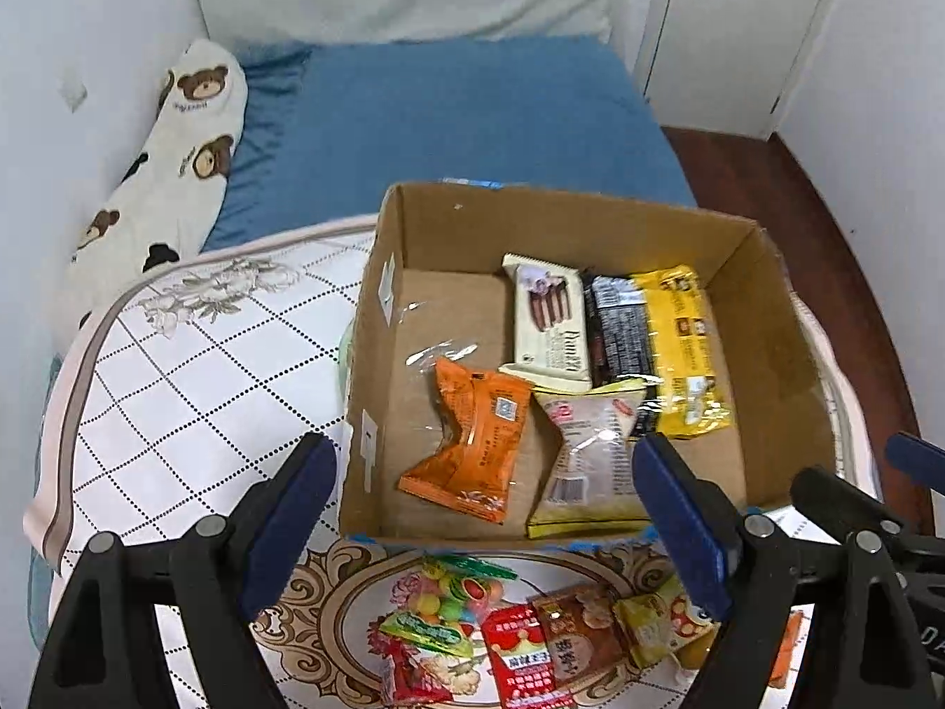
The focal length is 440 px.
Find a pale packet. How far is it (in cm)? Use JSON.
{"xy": [588, 459], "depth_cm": 26.7}
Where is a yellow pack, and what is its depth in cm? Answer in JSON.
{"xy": [682, 347], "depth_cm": 32.1}
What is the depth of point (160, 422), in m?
0.276
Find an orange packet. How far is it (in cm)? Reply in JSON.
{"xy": [472, 438], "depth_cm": 27.2}
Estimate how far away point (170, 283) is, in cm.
37.8
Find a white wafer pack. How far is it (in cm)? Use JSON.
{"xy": [549, 319], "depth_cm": 34.0}
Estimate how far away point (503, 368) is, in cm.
32.0
